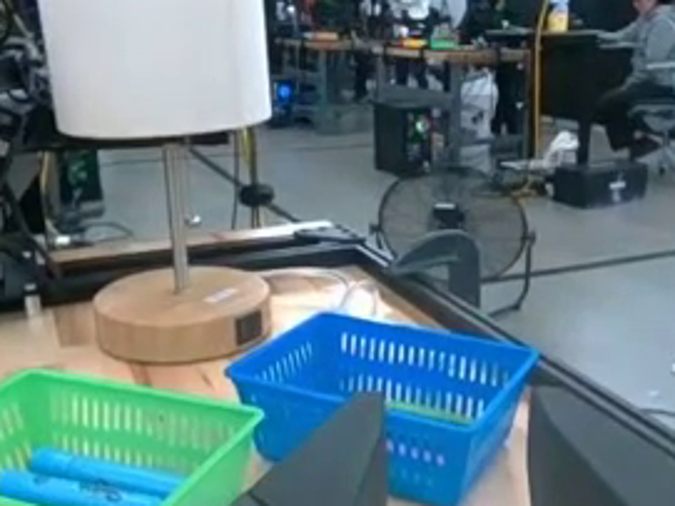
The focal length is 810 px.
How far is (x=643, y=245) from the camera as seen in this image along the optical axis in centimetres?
388.0

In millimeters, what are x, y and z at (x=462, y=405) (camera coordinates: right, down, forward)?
(78, 95, 497)

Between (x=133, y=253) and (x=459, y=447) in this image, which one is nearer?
(x=459, y=447)

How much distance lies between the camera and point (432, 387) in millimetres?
508

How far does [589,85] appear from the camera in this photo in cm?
501.1

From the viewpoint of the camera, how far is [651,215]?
4.40 metres

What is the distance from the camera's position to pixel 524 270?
11.297 feet

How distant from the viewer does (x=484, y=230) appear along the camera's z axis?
3.19m

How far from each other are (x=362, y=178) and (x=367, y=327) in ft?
14.37

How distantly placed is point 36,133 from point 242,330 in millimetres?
208

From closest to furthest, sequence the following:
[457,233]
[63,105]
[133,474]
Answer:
[133,474] < [63,105] < [457,233]

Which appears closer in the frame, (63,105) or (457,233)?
(63,105)

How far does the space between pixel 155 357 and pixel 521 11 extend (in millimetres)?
4721

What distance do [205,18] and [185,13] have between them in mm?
14

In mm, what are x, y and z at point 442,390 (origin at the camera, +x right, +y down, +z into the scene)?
(67, 87, 504)

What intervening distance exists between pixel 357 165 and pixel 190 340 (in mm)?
4676

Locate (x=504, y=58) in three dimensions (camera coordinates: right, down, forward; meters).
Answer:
(1.050, -1.210, 5.031)

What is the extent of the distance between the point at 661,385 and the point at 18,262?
216.8cm

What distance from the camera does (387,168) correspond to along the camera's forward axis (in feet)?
17.46

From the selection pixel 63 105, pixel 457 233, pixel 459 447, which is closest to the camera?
pixel 459 447

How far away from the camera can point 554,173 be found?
4824mm

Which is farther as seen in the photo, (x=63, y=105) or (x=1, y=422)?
(x=63, y=105)

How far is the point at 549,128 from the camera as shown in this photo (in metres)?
5.33
